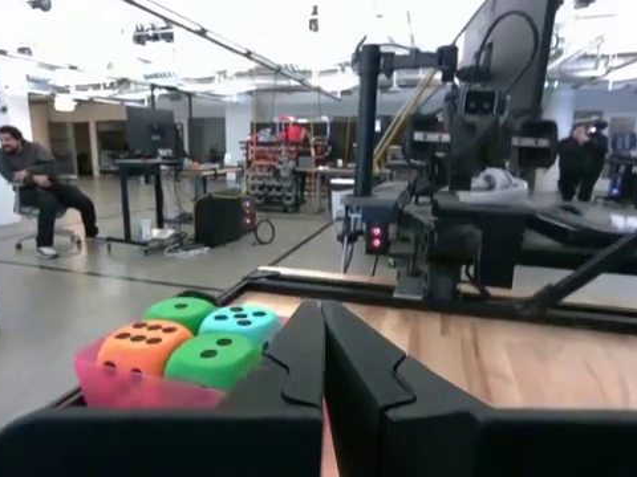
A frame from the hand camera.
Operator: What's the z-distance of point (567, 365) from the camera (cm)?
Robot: 58.6
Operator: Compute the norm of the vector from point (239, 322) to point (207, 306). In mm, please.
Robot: 66
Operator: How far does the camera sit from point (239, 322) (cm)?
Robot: 48.3
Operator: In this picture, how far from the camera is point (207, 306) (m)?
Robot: 0.527
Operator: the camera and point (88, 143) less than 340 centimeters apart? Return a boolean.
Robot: false
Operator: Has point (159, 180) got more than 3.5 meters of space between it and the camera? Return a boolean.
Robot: true
